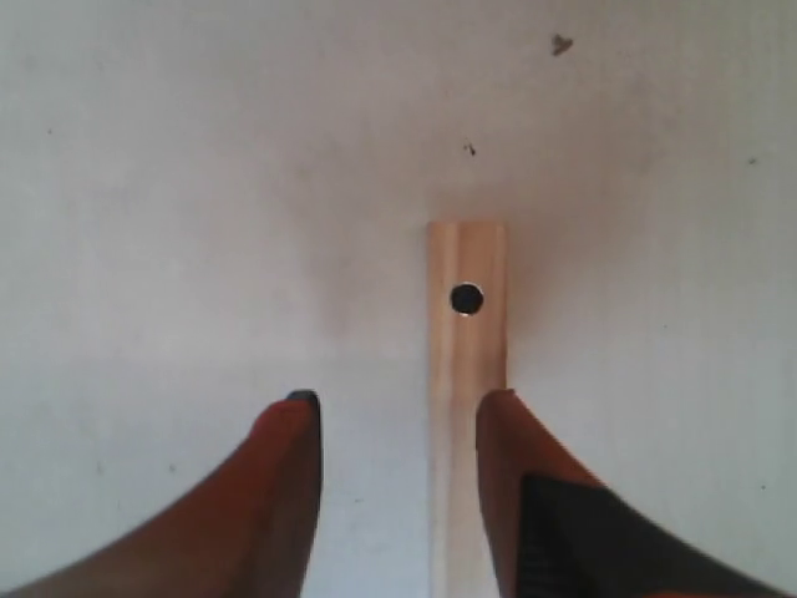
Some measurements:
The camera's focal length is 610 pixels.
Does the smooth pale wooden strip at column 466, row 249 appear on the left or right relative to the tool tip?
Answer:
right
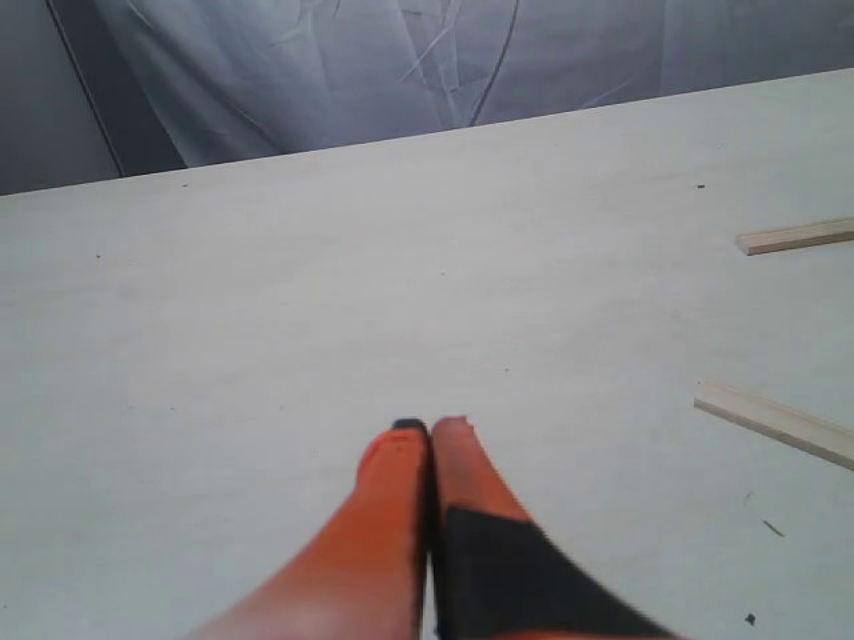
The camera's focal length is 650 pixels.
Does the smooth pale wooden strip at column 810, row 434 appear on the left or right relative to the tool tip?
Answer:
right
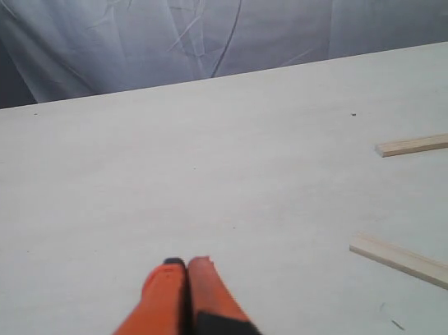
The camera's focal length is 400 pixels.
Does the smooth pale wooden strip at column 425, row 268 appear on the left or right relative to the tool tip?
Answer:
right
